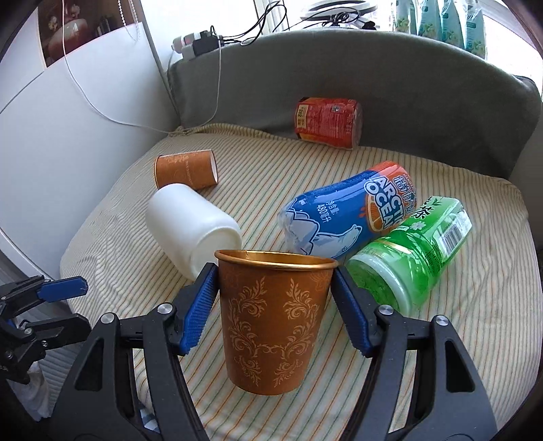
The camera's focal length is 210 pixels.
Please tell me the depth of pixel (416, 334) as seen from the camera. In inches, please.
2.3 in or so.

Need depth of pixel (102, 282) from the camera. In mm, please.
About 217 mm.

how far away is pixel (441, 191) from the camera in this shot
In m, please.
The depth is 0.207 m.

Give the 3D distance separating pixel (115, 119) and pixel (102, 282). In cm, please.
Around 42.1 cm, point to point.

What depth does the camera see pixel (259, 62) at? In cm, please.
It's 30.7 cm away.

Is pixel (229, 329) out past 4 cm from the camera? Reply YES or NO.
YES

